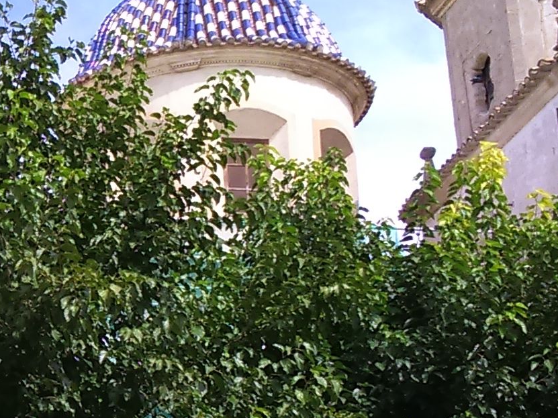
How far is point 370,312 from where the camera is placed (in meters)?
11.1

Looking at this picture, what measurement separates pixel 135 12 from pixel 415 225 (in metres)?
8.92

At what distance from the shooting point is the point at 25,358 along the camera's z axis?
349 inches

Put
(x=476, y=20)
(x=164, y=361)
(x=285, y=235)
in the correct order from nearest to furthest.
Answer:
(x=164, y=361) → (x=285, y=235) → (x=476, y=20)

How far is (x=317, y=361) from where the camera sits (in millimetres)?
10646

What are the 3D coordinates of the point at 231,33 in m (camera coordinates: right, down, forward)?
(-0.60, -2.22, 19.43)

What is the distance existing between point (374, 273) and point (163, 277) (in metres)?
2.03

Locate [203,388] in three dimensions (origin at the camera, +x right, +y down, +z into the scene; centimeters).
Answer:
(-45, 107, 930)

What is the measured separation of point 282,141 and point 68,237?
1033 cm

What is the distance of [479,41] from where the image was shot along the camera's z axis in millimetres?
18731

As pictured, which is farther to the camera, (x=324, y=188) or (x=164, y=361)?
(x=324, y=188)

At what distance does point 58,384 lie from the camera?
29.6 ft

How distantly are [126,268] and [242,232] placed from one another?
219 centimetres

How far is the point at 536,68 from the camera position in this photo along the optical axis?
53.3 feet

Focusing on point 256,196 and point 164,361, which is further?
point 256,196

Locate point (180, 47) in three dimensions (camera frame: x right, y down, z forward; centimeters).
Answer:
(-123, -200, 1910)

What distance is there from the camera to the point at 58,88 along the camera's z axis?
32.8 ft

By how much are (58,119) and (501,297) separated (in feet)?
12.0

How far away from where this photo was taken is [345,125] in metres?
19.7

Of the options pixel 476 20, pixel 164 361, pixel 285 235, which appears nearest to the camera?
pixel 164 361

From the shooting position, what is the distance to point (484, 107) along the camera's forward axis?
61.3 feet

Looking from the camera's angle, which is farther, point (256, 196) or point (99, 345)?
point (256, 196)

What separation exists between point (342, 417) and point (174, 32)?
1015cm
